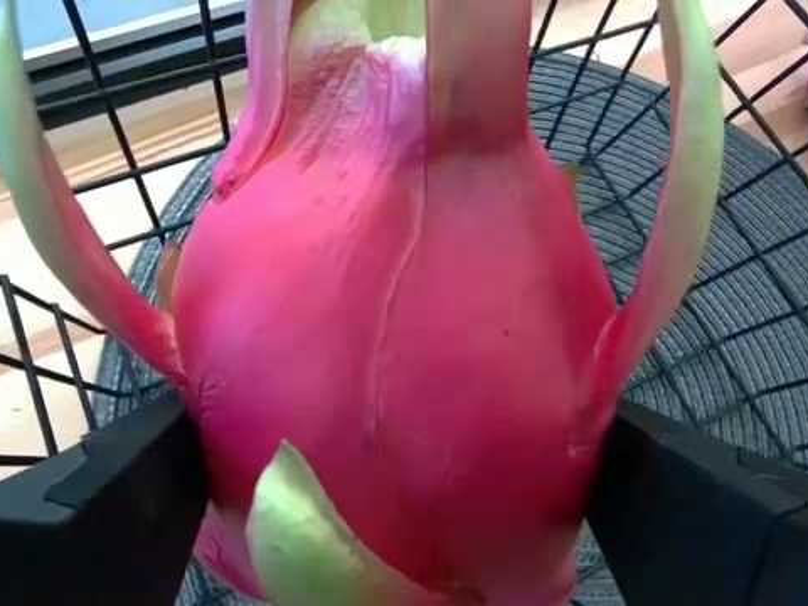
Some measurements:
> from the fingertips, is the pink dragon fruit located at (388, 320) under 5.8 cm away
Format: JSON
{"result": true}
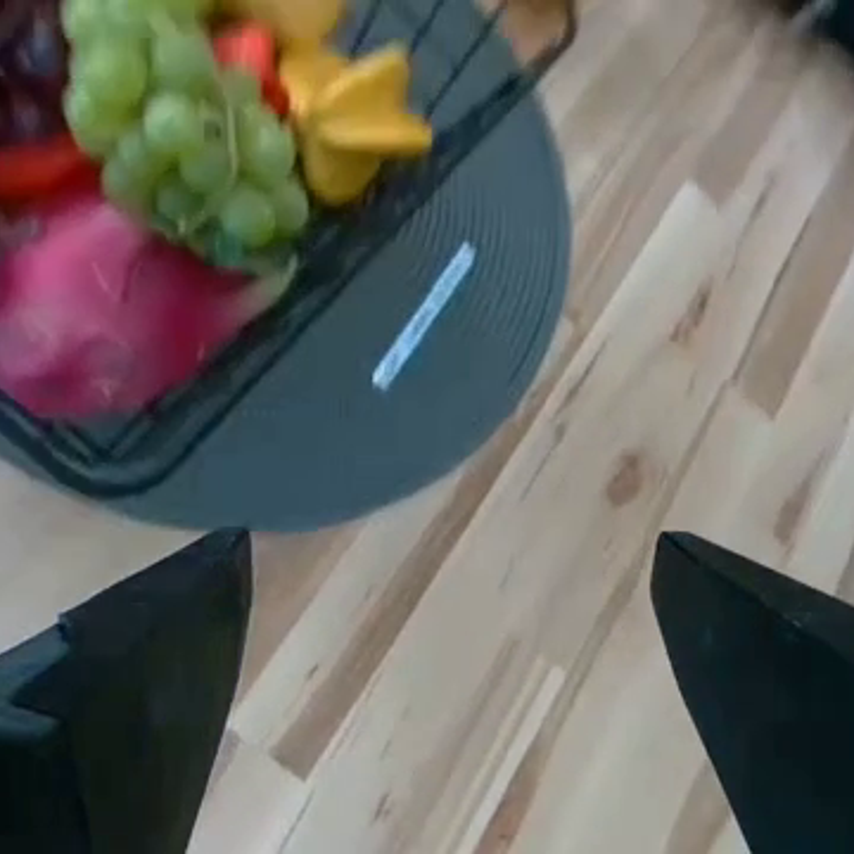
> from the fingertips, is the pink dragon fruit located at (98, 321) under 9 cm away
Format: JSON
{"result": false}
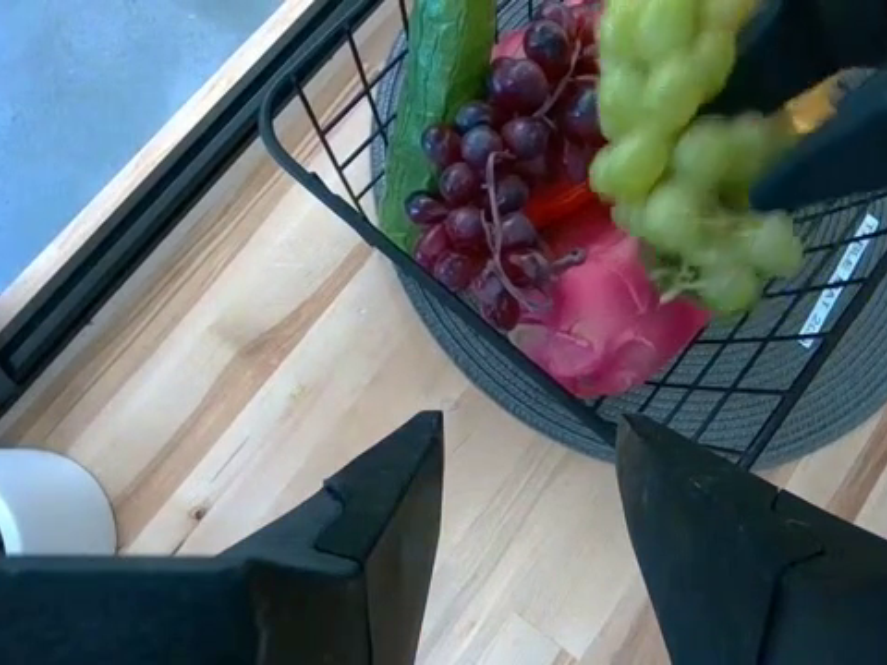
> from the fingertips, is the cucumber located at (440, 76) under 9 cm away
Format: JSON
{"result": false}
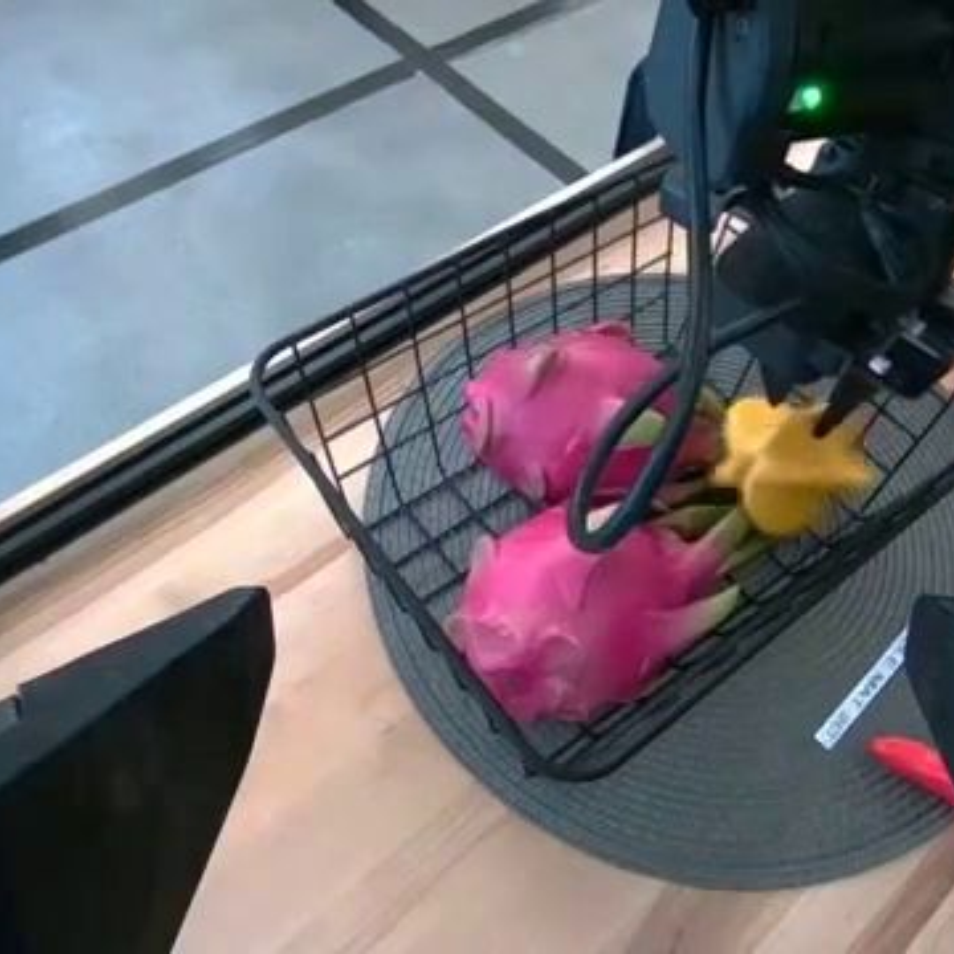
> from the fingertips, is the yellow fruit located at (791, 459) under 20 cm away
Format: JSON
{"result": false}
